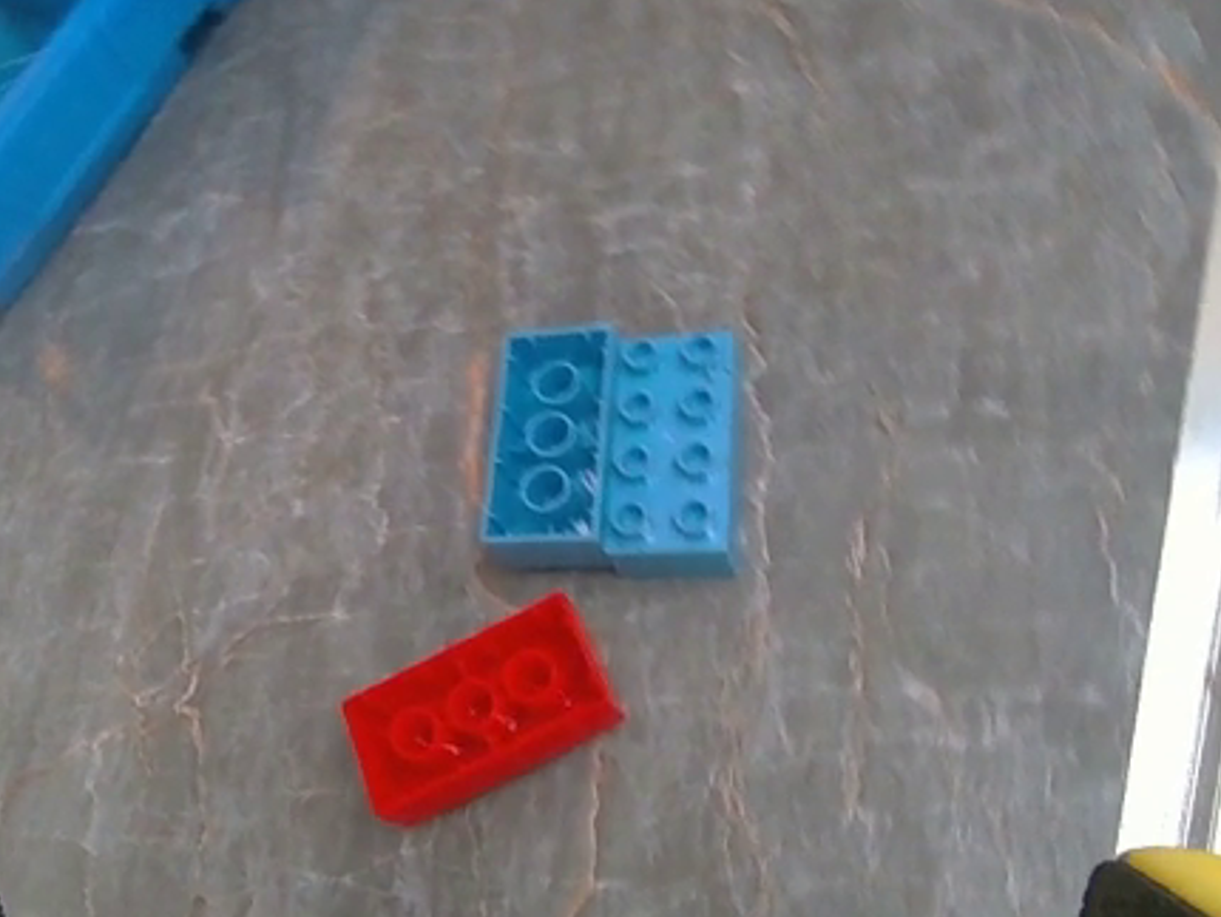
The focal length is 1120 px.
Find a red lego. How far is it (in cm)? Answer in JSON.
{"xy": [518, 694], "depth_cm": 27.3}
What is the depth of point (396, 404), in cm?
34.8
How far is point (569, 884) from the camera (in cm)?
26.9
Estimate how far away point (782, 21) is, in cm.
36.6
